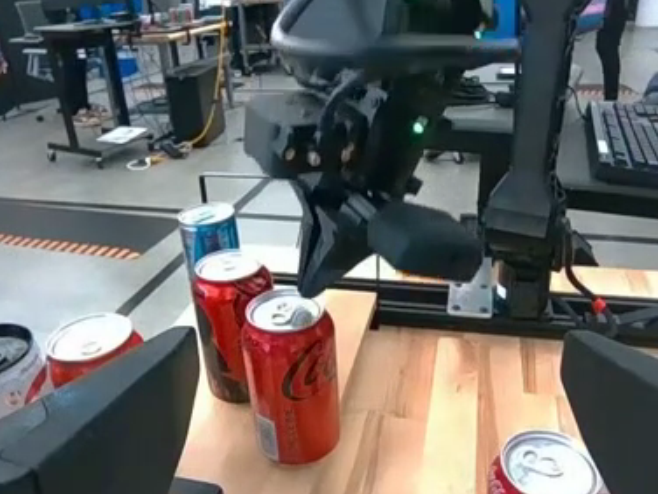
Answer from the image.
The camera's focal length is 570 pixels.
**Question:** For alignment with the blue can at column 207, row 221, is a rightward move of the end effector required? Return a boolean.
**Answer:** false

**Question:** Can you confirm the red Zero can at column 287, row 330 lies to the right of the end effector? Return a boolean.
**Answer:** false

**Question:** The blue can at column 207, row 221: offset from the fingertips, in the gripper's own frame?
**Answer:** left 4.8 inches, down 3.6 inches and forward 15.4 inches

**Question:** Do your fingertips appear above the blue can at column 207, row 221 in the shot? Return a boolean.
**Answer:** false

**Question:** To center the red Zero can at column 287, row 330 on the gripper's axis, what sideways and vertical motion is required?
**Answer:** left 1.6 inches and down 4.8 inches

